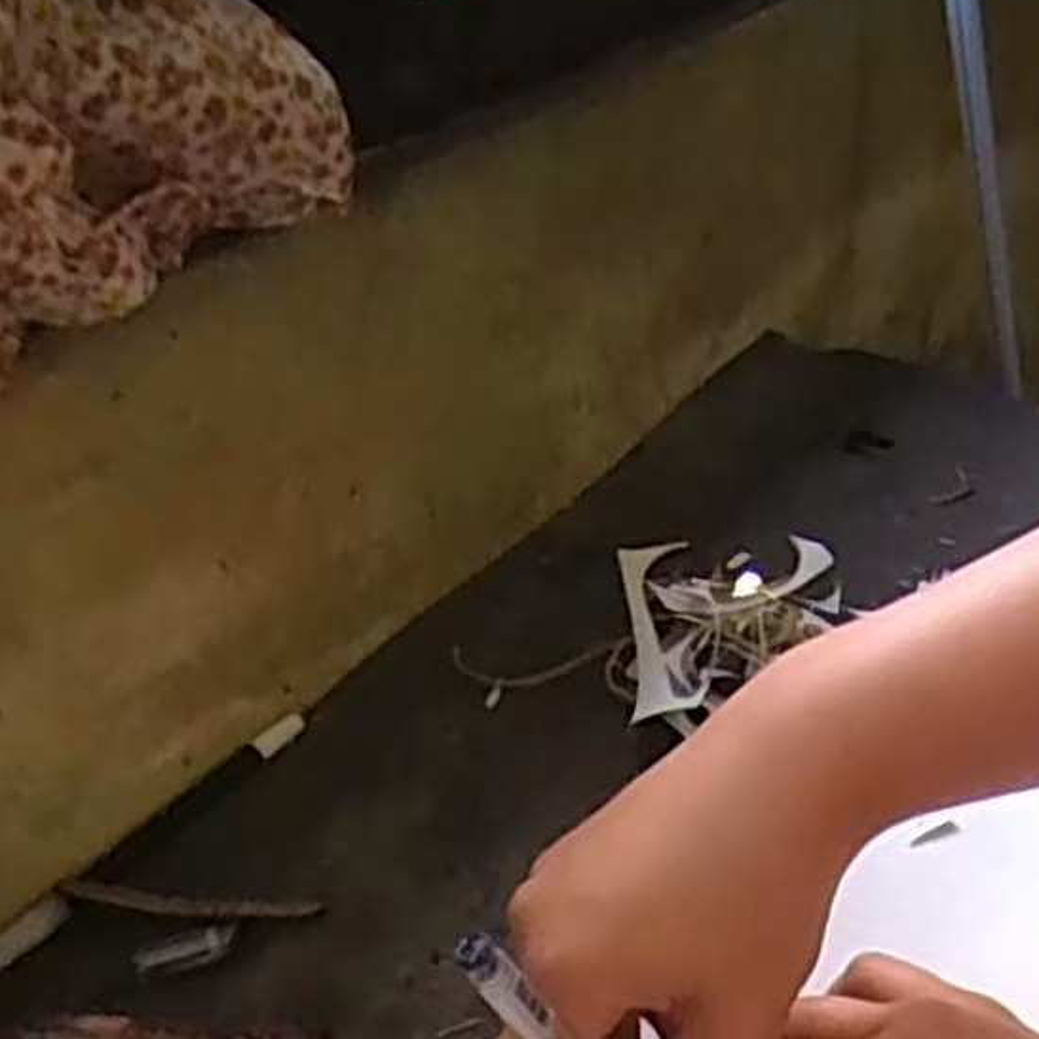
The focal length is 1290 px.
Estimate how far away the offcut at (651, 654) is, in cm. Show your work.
Edge pixels: (655, 545), (669, 716)
Real size ~ 6.9 cm
Size in pixels = sqrt((669 - 655)**2 + (716 - 545)**2) = 172 px
Distance from the camera = focal length * real size / size in pixels = 1290 * 6.9 / 172 = 51.8 cm
